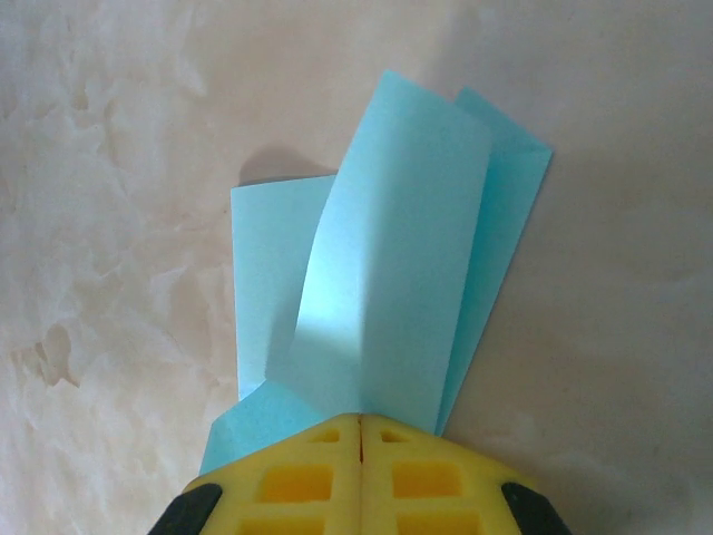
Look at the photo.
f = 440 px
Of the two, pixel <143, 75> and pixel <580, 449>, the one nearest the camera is pixel <580, 449>.
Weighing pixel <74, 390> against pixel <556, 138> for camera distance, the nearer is pixel <556, 138>.
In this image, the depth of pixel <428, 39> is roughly 0.080m.
